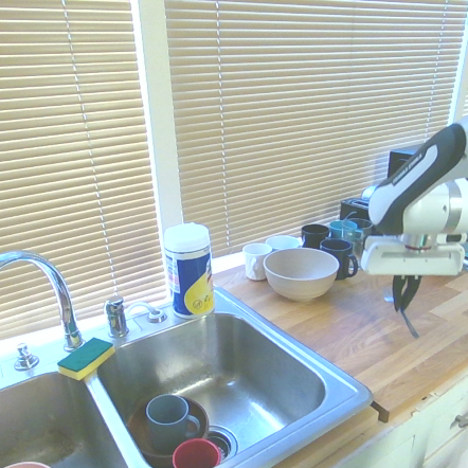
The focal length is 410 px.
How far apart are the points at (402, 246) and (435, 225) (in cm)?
14.7
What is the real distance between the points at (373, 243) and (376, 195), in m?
0.16
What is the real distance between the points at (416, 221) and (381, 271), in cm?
19.5
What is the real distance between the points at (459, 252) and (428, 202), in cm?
21.9
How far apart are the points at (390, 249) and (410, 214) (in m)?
0.17
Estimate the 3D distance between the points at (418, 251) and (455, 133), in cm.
33.8
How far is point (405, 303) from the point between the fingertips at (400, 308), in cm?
2.4
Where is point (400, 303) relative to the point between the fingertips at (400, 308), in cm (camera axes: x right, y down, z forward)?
-0.9, -1.4, -1.9
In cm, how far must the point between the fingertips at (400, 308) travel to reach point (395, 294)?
3.7
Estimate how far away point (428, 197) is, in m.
0.68
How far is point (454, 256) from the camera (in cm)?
83.4
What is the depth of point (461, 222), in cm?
68.3
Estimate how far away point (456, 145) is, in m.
0.53
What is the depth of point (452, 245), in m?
0.81
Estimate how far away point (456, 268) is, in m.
0.84
